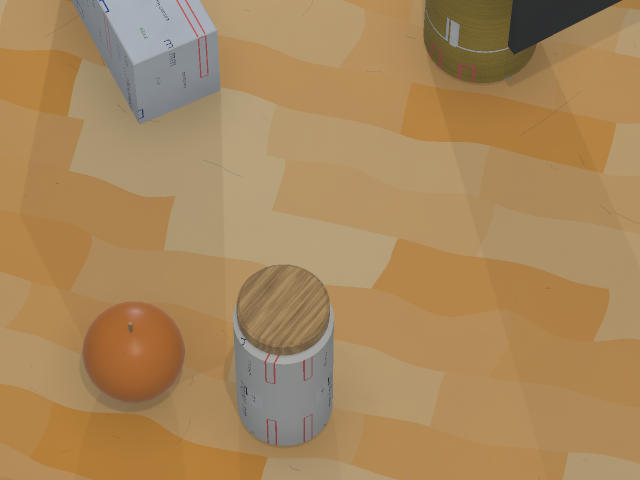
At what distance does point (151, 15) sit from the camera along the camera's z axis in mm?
1876

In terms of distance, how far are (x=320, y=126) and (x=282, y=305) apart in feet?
0.856

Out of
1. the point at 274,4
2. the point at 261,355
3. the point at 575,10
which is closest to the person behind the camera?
the point at 261,355

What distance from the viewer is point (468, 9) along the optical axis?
6.096ft

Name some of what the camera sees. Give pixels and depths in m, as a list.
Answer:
- jar [284, 354]: 1.690 m

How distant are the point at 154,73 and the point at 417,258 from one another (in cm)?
21.7

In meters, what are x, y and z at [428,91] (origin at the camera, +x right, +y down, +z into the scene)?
(0.076, -0.104, 1.939)

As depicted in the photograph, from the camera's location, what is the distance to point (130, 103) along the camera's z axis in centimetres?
192.3

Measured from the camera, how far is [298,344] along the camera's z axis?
5.521ft

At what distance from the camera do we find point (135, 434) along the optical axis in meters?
1.811

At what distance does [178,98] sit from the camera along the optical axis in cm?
192.0

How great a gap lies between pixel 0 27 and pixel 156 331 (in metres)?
0.302

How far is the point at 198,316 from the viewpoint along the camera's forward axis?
6.079 feet

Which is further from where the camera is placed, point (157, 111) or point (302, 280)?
point (157, 111)

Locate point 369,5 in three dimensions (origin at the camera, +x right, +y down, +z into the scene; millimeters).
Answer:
(35, -167, 1973)

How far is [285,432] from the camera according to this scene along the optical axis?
178.3 centimetres

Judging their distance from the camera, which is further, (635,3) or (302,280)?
(635,3)

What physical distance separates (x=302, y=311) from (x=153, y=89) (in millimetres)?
271
